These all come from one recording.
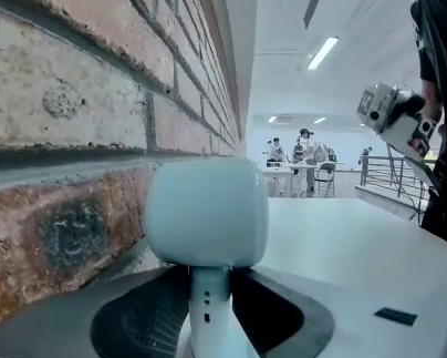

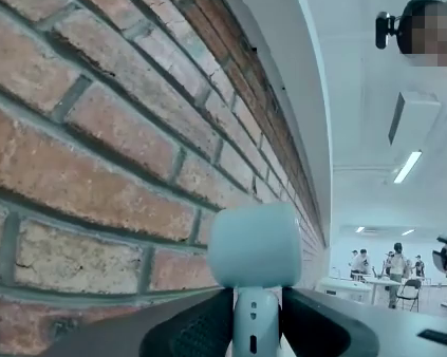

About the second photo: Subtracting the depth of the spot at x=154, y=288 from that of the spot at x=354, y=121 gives 184.2 cm.
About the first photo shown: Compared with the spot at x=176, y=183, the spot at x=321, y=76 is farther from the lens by 328.9 cm.
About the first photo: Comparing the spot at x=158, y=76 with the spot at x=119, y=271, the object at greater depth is the spot at x=158, y=76.
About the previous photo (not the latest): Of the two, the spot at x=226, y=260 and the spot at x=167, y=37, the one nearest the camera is the spot at x=226, y=260.
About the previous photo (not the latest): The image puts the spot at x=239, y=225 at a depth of 7.6 cm.
